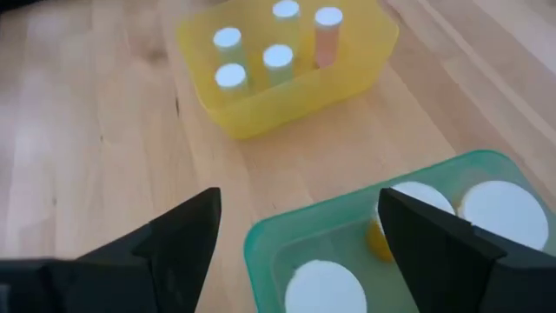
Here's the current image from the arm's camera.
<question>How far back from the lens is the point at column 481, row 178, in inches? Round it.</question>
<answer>10 in.</answer>
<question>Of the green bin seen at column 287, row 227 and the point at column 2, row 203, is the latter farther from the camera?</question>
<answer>yes</answer>
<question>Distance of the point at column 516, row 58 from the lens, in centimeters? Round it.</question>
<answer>It's roughly 31 cm from the lens.</answer>
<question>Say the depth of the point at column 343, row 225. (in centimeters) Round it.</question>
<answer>I'd estimate 24 cm.</answer>
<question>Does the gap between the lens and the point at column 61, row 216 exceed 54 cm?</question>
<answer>no</answer>
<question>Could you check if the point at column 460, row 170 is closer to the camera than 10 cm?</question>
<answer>no</answer>
